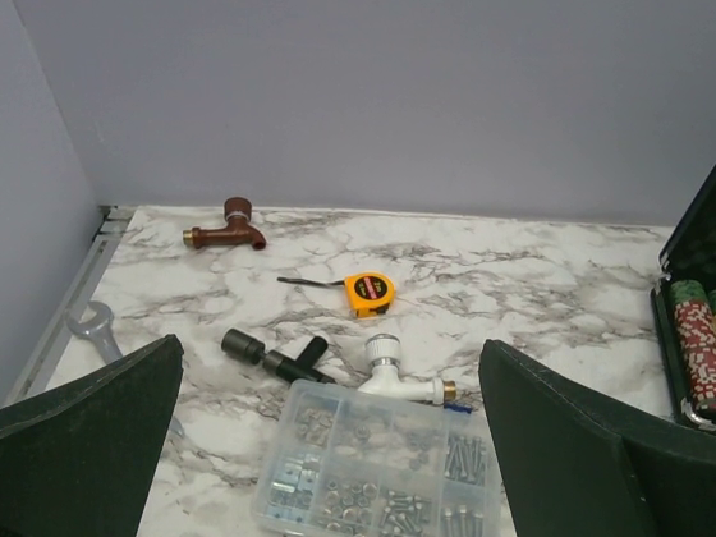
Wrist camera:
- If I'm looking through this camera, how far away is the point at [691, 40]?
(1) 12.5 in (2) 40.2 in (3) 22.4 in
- (3) 22.4 in
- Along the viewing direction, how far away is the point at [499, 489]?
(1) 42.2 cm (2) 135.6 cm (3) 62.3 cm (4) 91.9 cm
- (1) 42.2 cm
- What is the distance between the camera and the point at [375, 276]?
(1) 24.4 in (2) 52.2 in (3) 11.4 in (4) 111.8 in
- (1) 24.4 in
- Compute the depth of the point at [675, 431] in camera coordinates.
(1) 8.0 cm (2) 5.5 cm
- (1) 8.0 cm
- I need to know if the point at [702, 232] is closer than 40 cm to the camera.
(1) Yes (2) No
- (2) No
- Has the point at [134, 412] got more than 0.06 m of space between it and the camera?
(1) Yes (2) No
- (1) Yes
